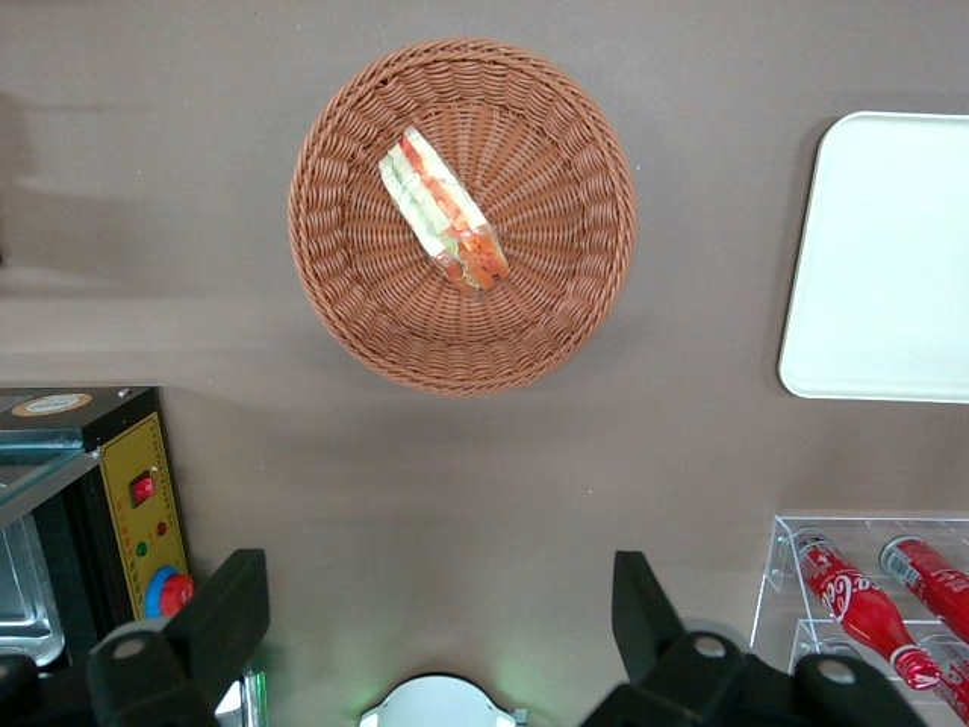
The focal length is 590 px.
Query: Robot, how far are your fingertips from the round reddish-brown wicker basket near (348, 303) (inches)?
Result: 16.0
Query: How far forward along the approach axis does the sandwich near (439, 212) sit relative to the gripper's fingertips (inches)?
Result: 11.7
Query: to point at the sandwich near (439, 212) how must the gripper move in left right and up down
(Unit: inches) Use signs: + is left and up.
Result: [+0.9, +4.8]
